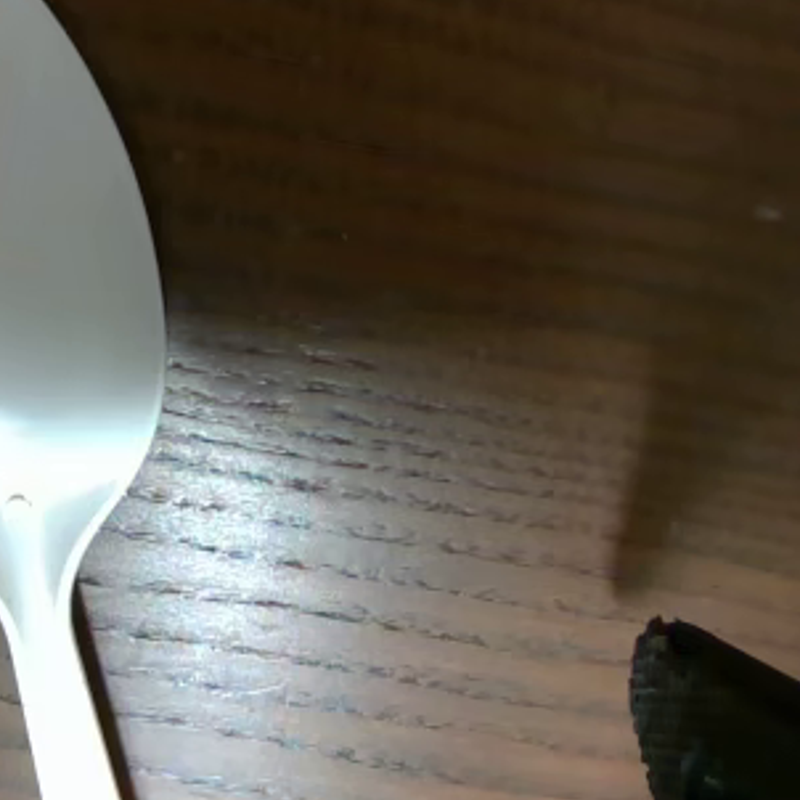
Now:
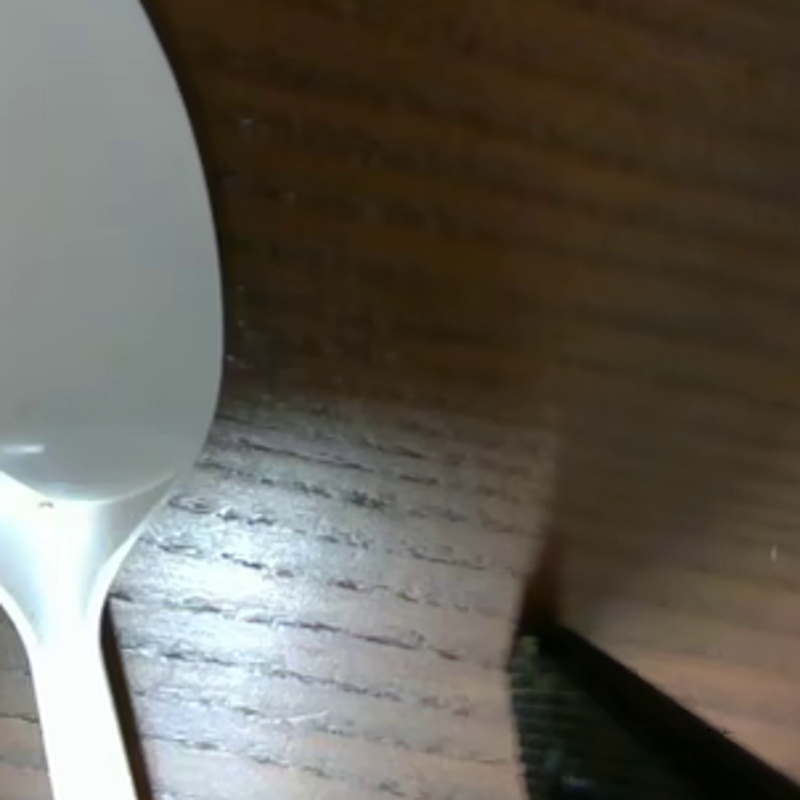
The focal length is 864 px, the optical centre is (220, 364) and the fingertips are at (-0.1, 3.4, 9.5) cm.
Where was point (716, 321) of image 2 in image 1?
[602, 314]
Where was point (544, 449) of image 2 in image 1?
[461, 432]
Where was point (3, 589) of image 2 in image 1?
out of view
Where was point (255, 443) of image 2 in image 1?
[203, 436]
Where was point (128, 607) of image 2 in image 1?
[97, 592]
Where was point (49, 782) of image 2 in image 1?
[32, 762]
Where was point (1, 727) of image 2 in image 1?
out of view
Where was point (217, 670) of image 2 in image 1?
[181, 648]
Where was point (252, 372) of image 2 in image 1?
[195, 372]
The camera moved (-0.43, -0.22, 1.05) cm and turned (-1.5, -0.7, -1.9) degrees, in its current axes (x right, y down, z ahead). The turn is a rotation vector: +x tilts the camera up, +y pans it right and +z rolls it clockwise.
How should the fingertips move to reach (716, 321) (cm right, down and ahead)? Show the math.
Same point in image 1: (602, 314)
Lens distortion: small
Corrected for the turn = (602, 314) rotated by (1.5, 0.7, 1.9) degrees = (617, 304)
Disparity in x = 617 - 716 = -99 px
Pixels from centre = 617 - 220 = 397 px
Depth = (focal length × move right - pixels from centre × move ahead) / disparity = (864 × (-0.43) - 397 × 1.05) / (-99) = (-371.52 - 416.85) / (-99) = -788.37 / (-99) = 8.0 cm
Right of the camera = (x - centre x) × depth / focal length = (716 - 220) × 8.0 / 864 = 4.6 cm
Down from the camera = (y - centre y) × depth / focal length = (321 - 364) × 8.0 / 864 = -0.4 cm
Offset = (right, down, depth) - fingertips = (4.6, -0.4, 8.0) - (-0.1, 3.4, 9.5) = (4.7, -3.8, -1.5) cm
Is that point where the fingertips would close? no
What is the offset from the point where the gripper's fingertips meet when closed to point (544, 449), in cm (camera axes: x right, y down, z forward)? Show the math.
Same point in image 1: (461, 432)
Lens distortion: small
Corrected for the turn = (461, 432) rotated by (1.5, 0.7, 1.9) degrees = (470, 418)
Disparity in x = 470 - 544 = -74 px
Pixels from centre = 470 - 220 = 250 px
Depth = (focal length × move right - pixels from centre × move ahead) / disparity = (864 × (-0.43) - 250 × 1.05) / (-74) = (-371.52 - 262.5) / (-74) = -634.02 / (-74) = 8.6 cm
Right of the camera = (x - centre x) × depth / focal length = (544 - 220) × 8.6 / 864 = 3.2 cm
Down from the camera = (y - centre y) × depth / focal length = (449 - 364) × 8.6 / 864 = 0.8 cm
Offset = (right, down, depth) - fingertips = (3.2, 0.8, 8.6) - (-0.1, 3.4, 9.5) = (3.3, -2.6, -0.9) cm
Is that point where the fingertips would close? no
